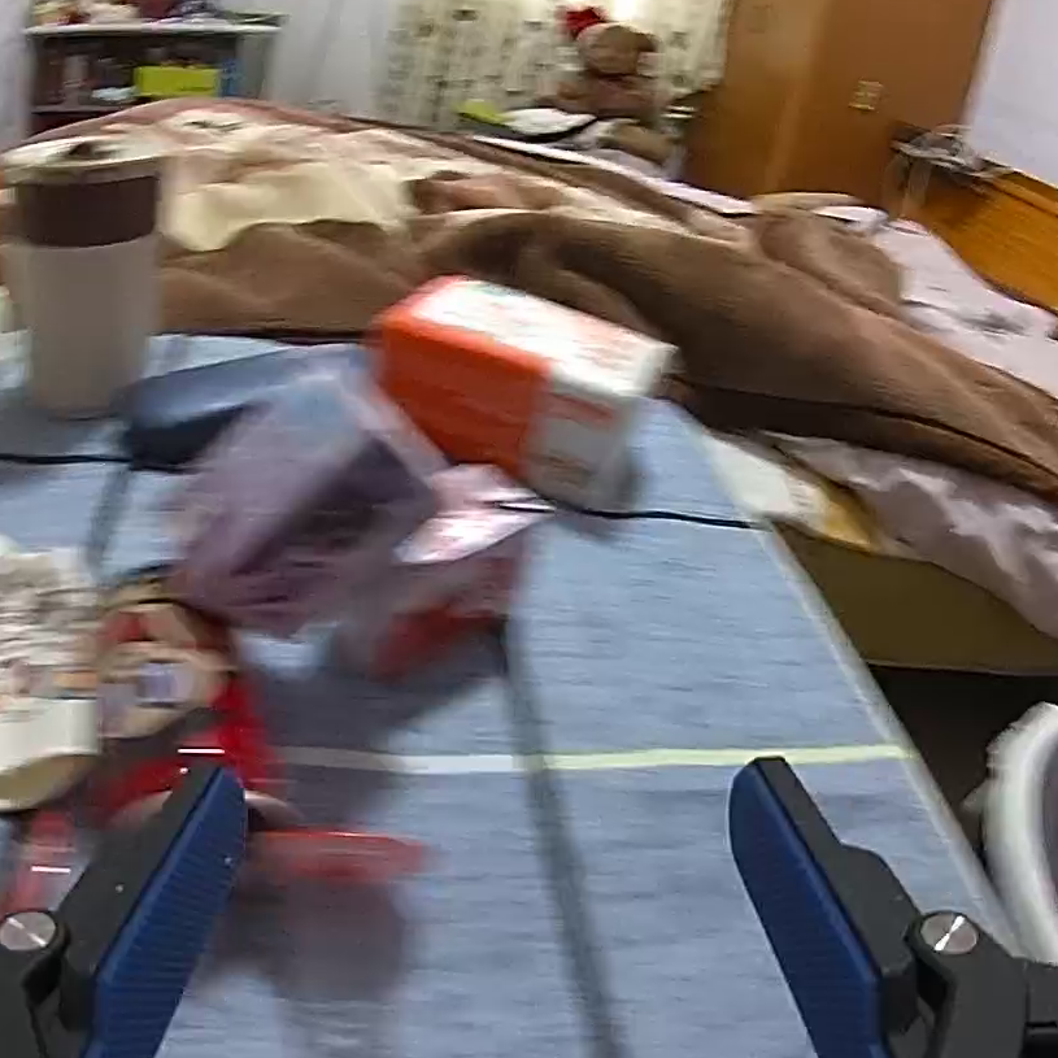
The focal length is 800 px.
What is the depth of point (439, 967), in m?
0.192
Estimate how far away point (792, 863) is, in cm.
8.9
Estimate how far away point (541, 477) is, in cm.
38.2
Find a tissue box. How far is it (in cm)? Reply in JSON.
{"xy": [527, 383], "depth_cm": 35.8}
